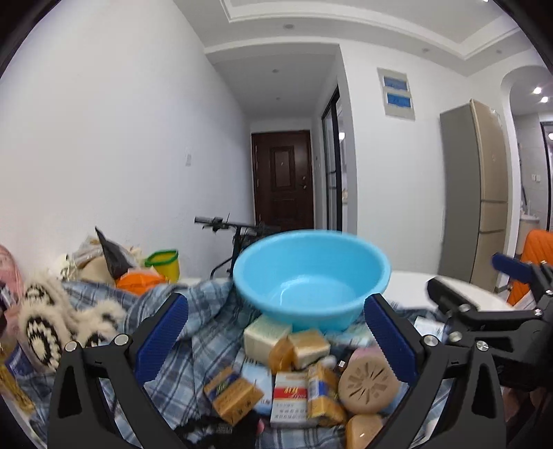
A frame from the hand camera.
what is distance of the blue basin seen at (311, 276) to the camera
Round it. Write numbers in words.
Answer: two feet
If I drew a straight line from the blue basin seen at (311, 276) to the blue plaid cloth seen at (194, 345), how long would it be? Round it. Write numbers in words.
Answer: one foot
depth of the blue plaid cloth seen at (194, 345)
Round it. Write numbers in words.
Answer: one foot
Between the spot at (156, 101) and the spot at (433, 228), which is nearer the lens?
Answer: the spot at (156, 101)
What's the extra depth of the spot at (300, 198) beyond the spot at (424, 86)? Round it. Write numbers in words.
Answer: ten feet
